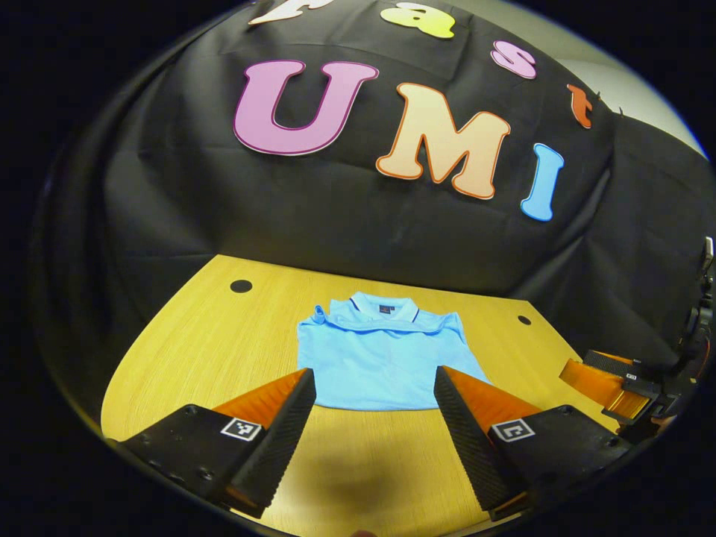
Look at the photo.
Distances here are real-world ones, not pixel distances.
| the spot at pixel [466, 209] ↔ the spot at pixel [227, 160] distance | 61.7 cm |
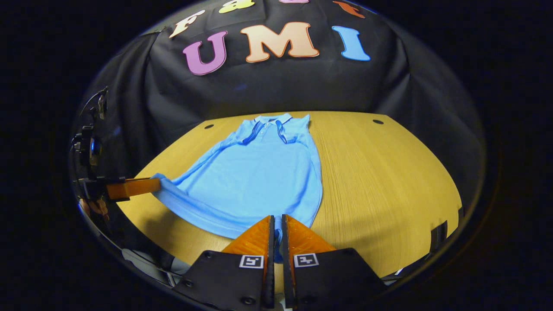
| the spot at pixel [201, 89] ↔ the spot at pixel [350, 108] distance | 81.8 cm |
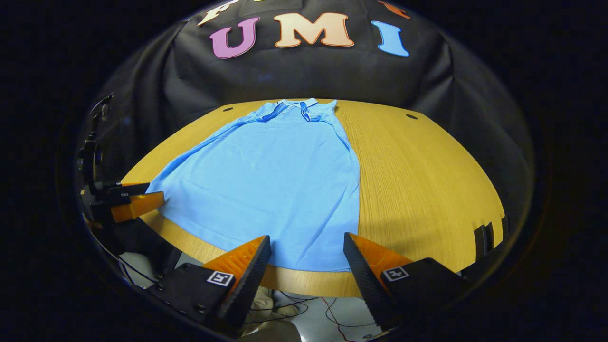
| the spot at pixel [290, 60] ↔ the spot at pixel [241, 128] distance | 48.3 cm |
